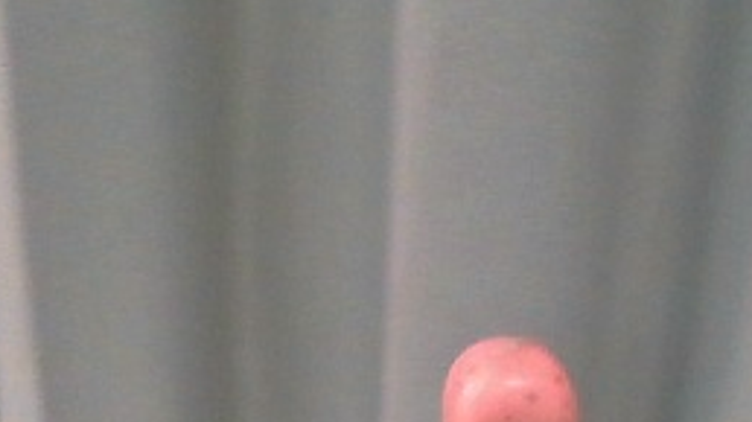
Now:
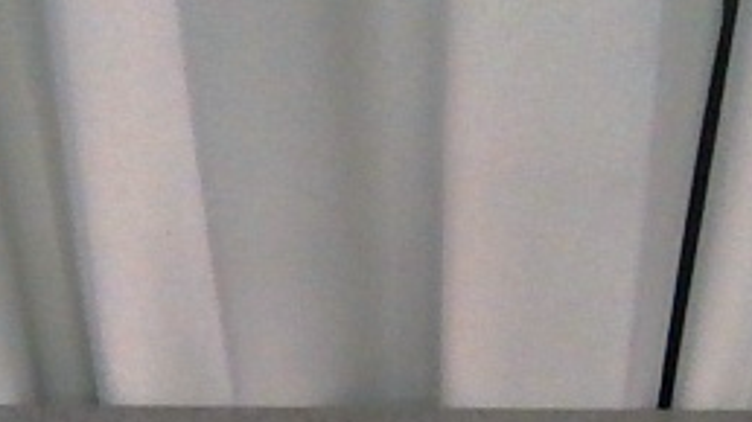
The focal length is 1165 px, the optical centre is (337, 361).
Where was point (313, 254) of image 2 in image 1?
out of view
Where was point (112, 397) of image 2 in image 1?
out of view
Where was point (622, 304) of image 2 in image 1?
out of view
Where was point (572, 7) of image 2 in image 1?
out of view
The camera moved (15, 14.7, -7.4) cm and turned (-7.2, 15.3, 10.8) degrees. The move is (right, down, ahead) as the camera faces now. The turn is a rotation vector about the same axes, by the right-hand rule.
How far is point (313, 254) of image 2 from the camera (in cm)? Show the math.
Same point in image 1: out of view, so can't triangulate
Estimated depth ≈ 59.9 cm
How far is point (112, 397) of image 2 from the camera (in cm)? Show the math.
Same point in image 1: out of view, so can't triangulate
Estimated depth ≈ 65.2 cm
